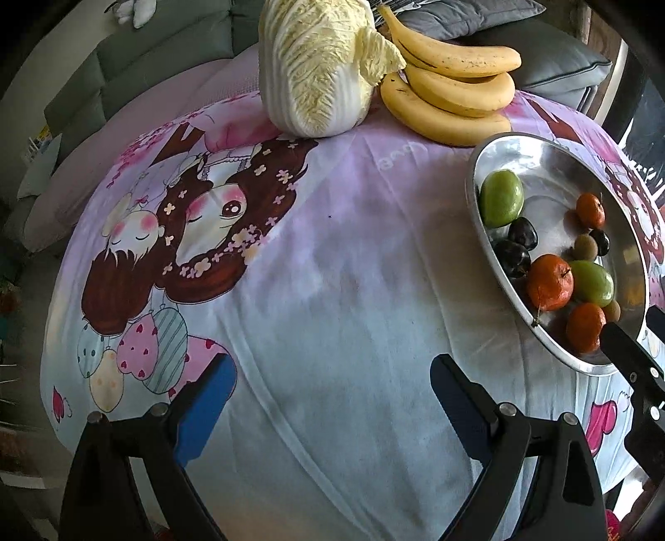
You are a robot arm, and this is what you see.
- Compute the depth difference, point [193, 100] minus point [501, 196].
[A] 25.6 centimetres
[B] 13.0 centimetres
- A
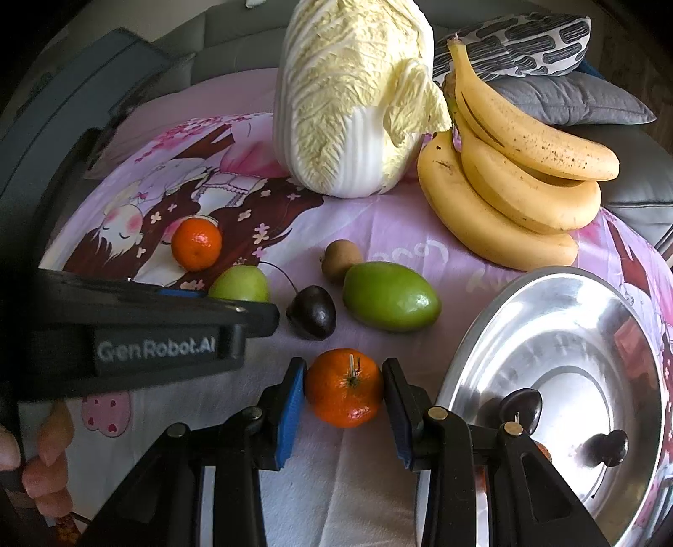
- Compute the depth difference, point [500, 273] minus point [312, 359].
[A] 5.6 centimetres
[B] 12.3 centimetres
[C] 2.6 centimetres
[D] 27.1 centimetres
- C
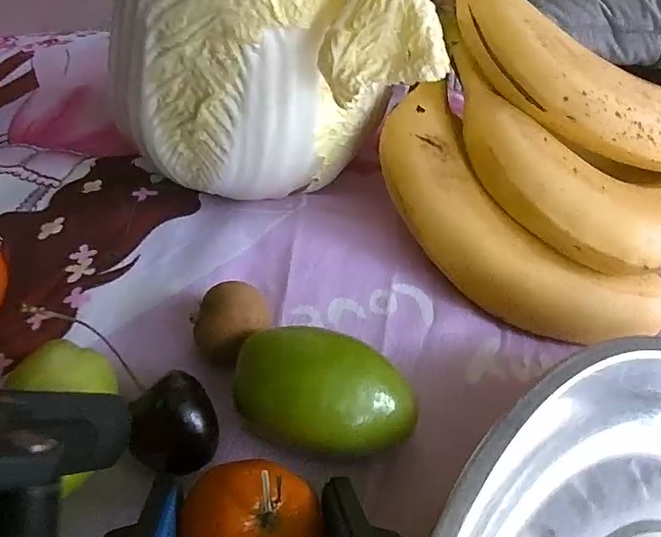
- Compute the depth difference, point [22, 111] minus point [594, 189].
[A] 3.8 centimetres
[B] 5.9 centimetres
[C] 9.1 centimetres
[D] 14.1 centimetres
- C
